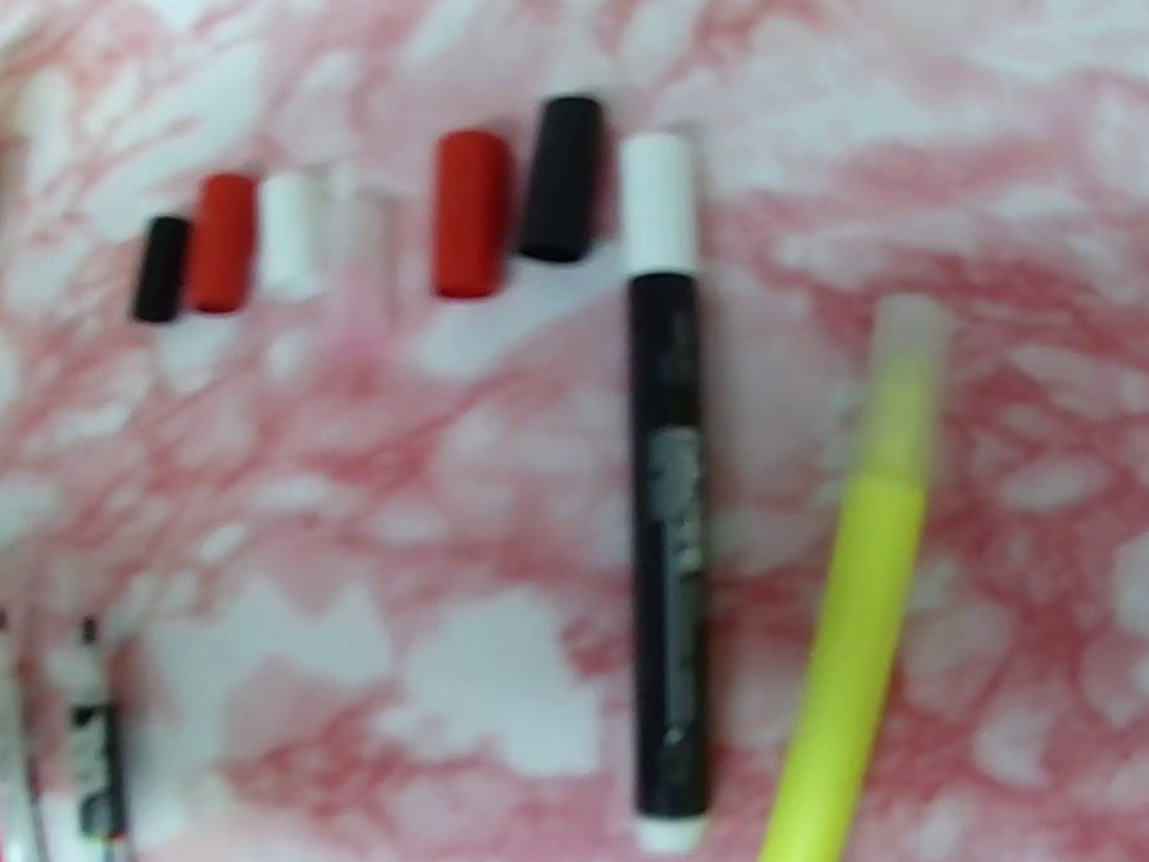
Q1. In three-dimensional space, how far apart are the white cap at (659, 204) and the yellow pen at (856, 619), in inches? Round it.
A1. 4 in

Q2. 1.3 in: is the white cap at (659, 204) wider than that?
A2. nope

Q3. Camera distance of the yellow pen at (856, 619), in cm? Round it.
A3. 15 cm

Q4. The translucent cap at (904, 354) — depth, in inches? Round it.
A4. 6 in

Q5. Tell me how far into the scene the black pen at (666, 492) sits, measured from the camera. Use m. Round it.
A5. 0.16 m

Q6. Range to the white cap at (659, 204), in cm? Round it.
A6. 16 cm

